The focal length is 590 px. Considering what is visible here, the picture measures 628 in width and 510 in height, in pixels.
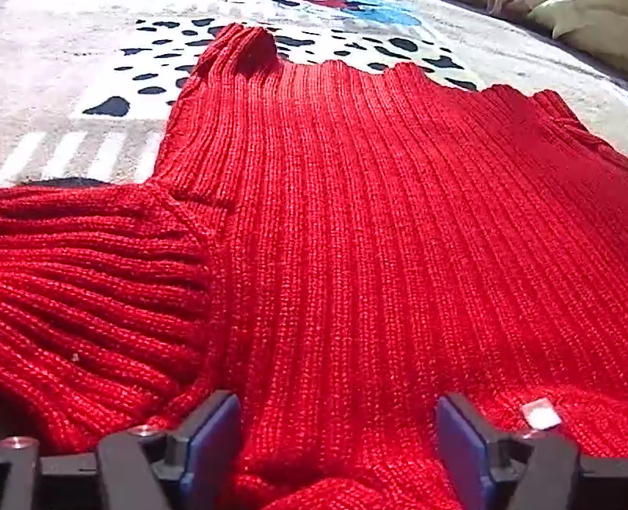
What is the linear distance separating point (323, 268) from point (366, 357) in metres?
0.042

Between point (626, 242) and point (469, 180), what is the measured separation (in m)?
0.085

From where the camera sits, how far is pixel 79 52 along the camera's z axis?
437 mm

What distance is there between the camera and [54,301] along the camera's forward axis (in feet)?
0.549

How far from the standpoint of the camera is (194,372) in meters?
0.162

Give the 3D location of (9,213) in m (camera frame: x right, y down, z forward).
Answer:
(-0.118, -0.017, 0.203)

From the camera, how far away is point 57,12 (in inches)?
21.37

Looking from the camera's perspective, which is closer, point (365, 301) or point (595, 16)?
point (365, 301)

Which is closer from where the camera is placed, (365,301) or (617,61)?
(365,301)

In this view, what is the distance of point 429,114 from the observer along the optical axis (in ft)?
1.156

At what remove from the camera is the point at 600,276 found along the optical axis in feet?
0.755

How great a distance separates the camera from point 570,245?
247 millimetres

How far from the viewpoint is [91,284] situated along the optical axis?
175mm

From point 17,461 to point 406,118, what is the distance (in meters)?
0.304

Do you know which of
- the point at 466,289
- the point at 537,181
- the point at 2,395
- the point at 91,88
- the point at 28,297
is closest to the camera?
the point at 2,395

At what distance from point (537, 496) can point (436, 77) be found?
0.440 m

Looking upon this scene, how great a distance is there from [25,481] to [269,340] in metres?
0.106

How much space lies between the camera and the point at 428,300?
203 millimetres

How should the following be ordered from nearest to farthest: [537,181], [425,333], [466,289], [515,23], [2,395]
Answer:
[2,395] < [425,333] < [466,289] < [537,181] < [515,23]

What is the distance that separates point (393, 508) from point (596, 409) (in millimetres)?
74

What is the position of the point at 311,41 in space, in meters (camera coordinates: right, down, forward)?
(-0.004, -0.193, 0.506)

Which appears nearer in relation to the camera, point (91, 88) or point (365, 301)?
point (365, 301)

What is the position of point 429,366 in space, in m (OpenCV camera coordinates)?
(0.036, 0.034, 0.176)
